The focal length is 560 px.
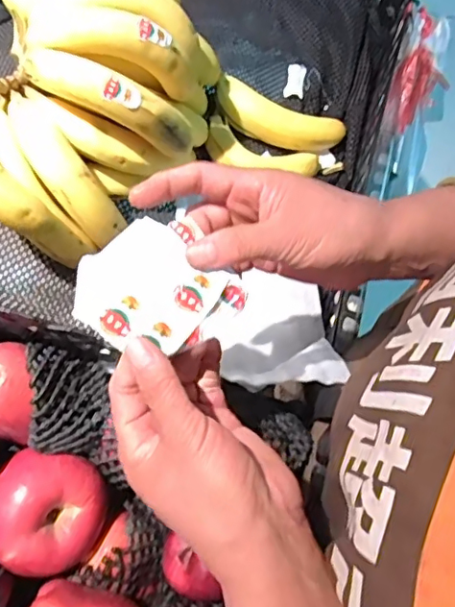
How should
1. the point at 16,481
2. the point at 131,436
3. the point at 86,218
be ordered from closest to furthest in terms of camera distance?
the point at 131,436 < the point at 16,481 < the point at 86,218

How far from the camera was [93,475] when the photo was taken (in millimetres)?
468

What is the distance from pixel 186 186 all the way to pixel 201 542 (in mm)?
196

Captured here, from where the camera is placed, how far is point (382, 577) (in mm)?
219

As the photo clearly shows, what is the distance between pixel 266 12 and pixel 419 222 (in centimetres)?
56.5

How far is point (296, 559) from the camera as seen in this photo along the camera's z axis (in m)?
0.294

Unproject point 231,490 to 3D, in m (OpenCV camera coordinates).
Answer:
(0.002, 0.092, 0.289)

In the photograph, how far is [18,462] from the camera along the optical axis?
0.455 m

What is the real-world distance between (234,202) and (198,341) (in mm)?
90

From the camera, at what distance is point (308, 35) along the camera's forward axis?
0.759 m

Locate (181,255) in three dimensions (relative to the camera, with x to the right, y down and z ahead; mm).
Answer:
(-27, -29, 332)

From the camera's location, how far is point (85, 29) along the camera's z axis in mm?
454

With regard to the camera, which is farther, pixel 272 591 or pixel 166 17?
pixel 166 17

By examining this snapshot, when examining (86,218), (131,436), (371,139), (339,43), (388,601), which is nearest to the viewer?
(388,601)

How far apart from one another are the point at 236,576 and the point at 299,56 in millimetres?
657

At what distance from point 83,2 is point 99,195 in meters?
0.164

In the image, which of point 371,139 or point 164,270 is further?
point 371,139

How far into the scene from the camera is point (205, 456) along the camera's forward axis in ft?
0.956

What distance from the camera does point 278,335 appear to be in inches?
22.26

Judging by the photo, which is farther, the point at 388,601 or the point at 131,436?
the point at 131,436

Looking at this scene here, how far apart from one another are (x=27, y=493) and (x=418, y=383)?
319 millimetres

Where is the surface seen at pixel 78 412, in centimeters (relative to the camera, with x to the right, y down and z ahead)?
(-11.9, 8.6, 45.7)

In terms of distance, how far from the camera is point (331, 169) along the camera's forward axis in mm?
702
